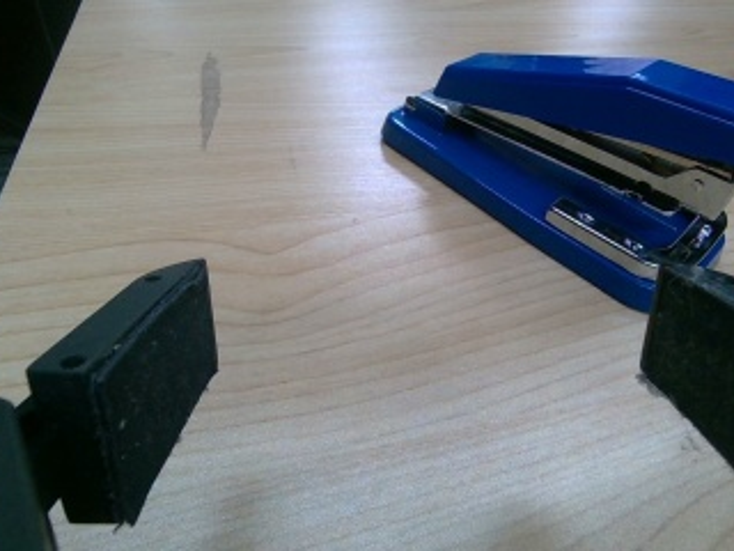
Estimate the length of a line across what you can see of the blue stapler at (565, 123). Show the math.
Actual size ≈ 10.5 cm
Edges: (454, 62), (724, 210)
Size in the image = √((724 − 454)² + (210 − 62)²) = 308 px
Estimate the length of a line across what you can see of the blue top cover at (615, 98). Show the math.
Actual size ≈ 2.5 cm
Edges: (607, 134), (625, 58)
Size in the image = √((625 − 607)² + (134 − 58)²) = 78 px
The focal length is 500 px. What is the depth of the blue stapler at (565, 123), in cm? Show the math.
Distance = focal length × actual size / size in the image = 500 × 10.5 / 308 = 17.0 cm
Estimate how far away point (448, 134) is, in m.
0.203
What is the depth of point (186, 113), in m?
0.222
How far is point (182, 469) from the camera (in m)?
0.116
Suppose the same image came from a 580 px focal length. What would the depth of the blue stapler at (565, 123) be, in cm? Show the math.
Distance = focal length × actual size / size in the image = 580 × 10.5 / 308 = 19.8 cm
